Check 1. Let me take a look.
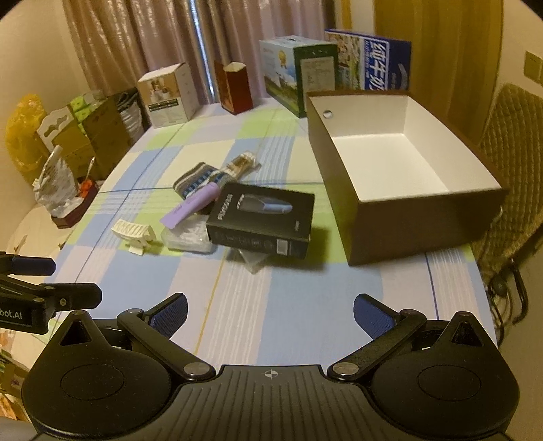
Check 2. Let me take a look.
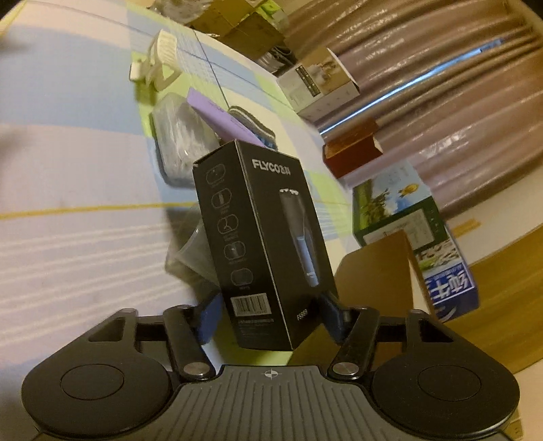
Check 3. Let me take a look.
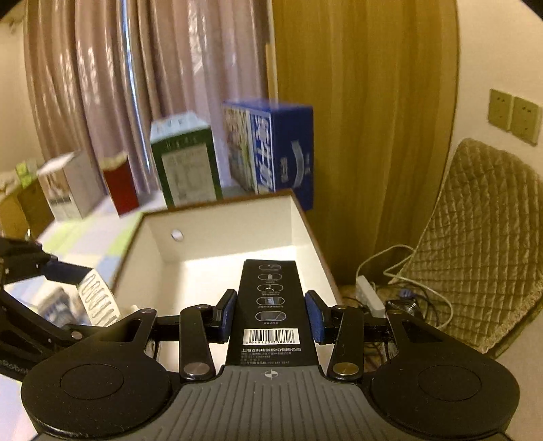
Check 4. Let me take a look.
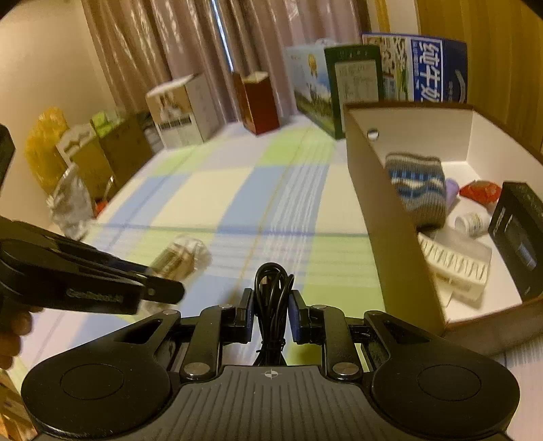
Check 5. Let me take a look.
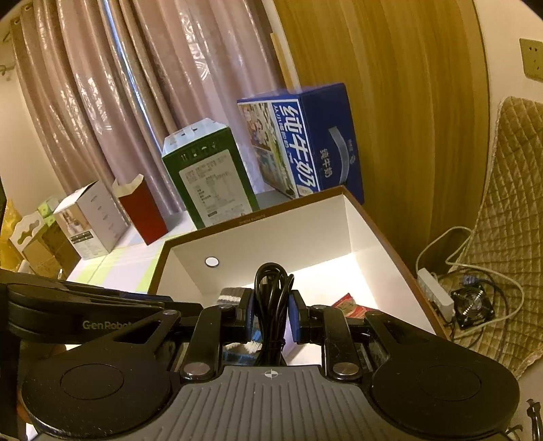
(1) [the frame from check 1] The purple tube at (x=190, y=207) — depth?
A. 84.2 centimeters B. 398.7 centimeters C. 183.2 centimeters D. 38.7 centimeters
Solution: D
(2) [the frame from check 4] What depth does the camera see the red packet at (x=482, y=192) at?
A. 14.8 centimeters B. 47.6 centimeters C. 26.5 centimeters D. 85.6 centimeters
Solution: C
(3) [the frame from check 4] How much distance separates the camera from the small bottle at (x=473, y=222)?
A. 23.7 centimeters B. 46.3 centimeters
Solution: A
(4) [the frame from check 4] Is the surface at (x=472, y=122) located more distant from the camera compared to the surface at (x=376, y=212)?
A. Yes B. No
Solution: A
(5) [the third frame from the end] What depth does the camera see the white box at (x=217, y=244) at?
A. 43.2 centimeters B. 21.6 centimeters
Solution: A
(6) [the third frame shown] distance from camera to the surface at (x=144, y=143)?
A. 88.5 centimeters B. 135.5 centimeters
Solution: B
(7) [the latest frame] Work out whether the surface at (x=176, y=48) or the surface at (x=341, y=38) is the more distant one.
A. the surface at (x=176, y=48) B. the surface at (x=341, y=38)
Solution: A
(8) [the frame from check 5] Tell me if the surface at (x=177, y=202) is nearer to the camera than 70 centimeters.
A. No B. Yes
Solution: A
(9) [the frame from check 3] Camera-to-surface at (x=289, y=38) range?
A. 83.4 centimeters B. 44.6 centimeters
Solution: B
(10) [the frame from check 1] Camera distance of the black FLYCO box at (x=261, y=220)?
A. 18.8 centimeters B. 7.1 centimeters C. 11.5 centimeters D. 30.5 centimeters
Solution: D
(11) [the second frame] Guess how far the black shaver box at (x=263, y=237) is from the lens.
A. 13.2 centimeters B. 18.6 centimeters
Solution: A
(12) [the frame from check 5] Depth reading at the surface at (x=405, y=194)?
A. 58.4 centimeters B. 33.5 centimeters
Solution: A
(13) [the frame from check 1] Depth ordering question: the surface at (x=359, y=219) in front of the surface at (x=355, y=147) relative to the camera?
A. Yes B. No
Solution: A
